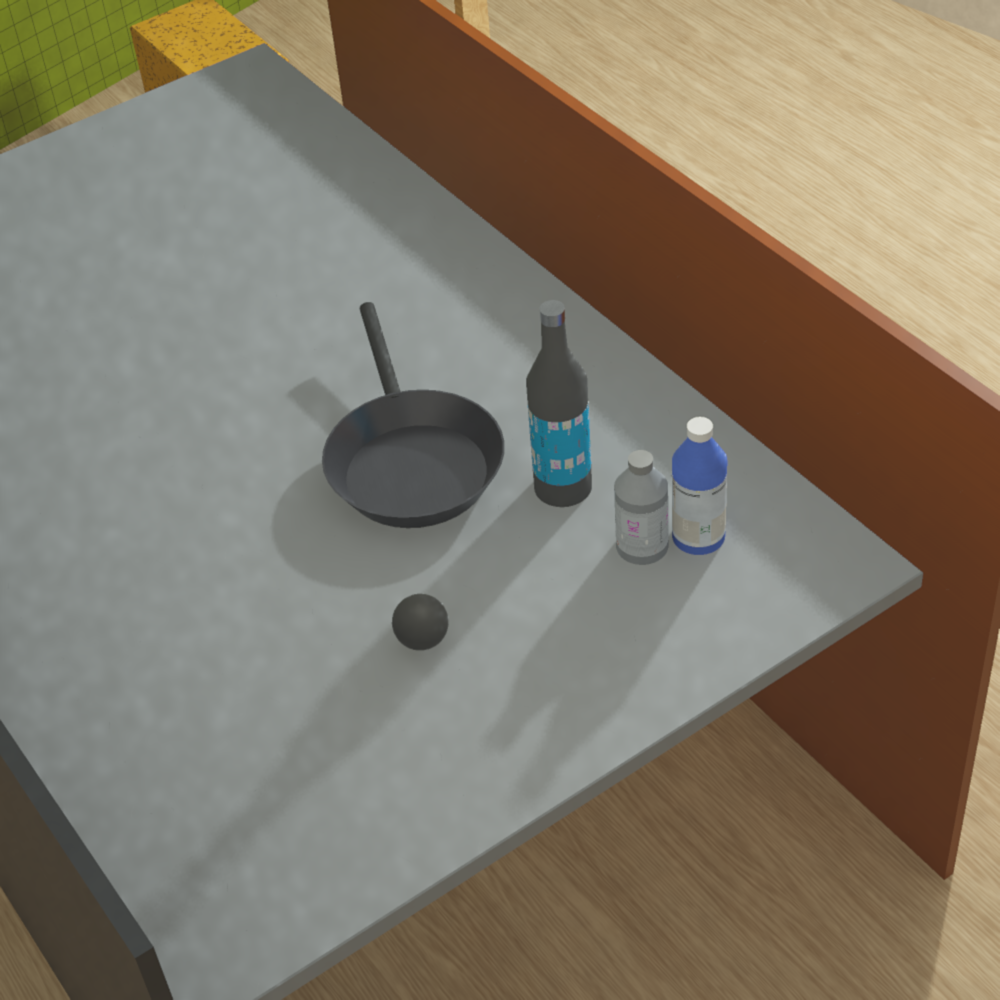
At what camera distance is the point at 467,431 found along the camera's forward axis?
98.63 inches

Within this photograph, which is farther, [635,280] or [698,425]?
[635,280]

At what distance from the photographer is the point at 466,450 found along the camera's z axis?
2489 mm

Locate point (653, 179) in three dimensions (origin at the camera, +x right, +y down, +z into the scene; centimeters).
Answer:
(21.9, -45.6, 265.8)

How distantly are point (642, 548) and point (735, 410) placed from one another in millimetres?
528

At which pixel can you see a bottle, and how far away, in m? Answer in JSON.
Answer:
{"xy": [699, 491], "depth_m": 2.253}

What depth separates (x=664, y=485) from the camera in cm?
226.5

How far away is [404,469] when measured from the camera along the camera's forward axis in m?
2.47

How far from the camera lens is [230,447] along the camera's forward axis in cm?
253.0

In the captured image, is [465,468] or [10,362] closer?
[465,468]

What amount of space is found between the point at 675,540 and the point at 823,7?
274.7cm

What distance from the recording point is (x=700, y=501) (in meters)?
2.27

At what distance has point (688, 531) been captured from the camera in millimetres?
2308

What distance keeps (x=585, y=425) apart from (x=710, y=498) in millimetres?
187

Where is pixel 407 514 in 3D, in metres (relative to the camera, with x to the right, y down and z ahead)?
(-0.120, 0.019, 2.412)

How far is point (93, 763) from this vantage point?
7.116ft

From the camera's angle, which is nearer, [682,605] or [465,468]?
[682,605]

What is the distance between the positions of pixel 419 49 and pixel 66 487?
1.03 meters
